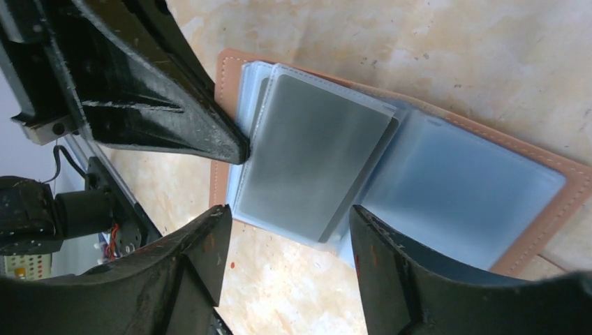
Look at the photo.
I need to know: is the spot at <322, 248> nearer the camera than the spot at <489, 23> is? No.
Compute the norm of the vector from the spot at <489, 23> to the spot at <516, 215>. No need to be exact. About 85 millimetres.
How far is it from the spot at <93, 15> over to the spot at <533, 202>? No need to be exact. About 189 millimetres.
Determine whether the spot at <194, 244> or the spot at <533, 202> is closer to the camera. The spot at <194, 244>.
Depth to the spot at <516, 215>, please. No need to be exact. About 124 millimetres.
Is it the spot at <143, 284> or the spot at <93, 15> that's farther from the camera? The spot at <93, 15>.
